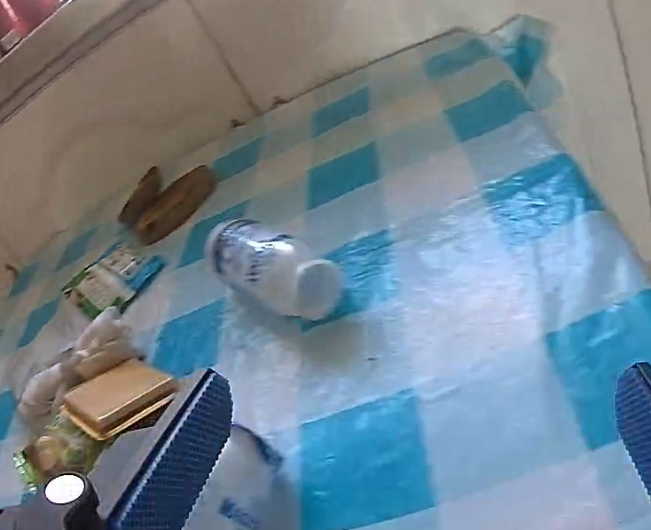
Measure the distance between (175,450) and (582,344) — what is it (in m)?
0.159

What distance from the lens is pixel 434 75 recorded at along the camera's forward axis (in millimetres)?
439

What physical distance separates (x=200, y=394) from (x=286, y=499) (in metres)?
0.127

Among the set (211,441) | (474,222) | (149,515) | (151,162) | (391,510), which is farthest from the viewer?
(151,162)

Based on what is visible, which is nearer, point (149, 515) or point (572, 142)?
point (149, 515)

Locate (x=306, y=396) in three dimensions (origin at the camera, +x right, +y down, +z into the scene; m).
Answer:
(-0.010, 0.061, 0.250)

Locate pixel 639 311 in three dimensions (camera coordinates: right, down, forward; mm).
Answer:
(121, 20, 187)

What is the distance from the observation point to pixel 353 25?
20.13 inches

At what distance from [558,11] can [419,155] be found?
302mm

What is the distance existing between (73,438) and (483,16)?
51.7cm

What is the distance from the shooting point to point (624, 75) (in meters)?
0.543

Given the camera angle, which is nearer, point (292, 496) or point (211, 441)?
point (211, 441)

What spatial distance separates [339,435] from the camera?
22.4cm

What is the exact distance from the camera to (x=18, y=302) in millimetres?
556

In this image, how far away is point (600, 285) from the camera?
20.6 centimetres

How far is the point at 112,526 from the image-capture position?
0.074 meters

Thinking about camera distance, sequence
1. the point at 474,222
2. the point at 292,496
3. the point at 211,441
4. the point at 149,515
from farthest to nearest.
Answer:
the point at 474,222 > the point at 292,496 > the point at 211,441 > the point at 149,515

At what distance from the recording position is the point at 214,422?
111 millimetres

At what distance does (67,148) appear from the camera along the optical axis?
0.582m

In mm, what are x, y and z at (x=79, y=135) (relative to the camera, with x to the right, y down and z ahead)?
(-288, -140, 573)

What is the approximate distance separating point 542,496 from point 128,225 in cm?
47.2

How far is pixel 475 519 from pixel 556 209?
0.156m
